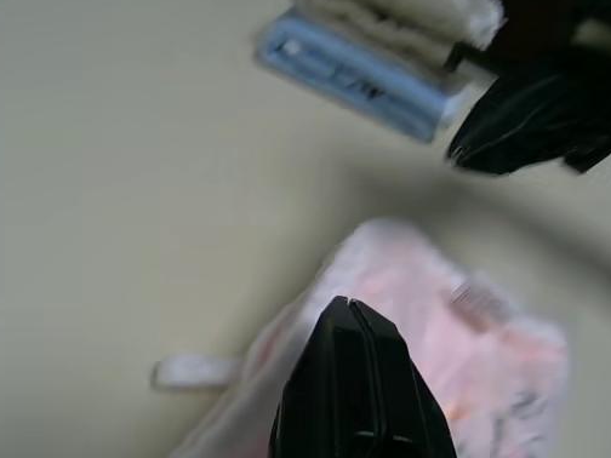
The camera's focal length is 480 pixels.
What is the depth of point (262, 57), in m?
0.355
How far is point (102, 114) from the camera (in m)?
0.273
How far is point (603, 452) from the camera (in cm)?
23.6
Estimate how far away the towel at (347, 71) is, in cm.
34.9
